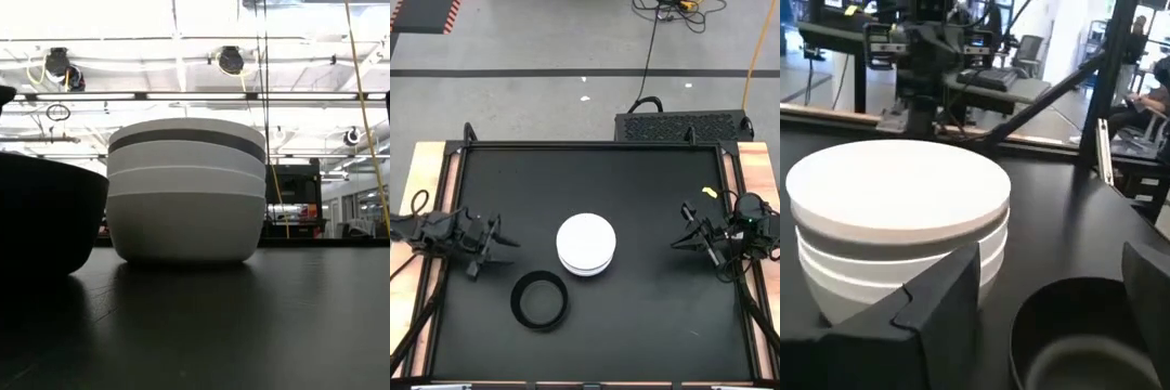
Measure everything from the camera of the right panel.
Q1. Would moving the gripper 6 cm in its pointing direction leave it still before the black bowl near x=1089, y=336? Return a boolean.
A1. True

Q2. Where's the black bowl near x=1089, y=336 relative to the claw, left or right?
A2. Looks like right.

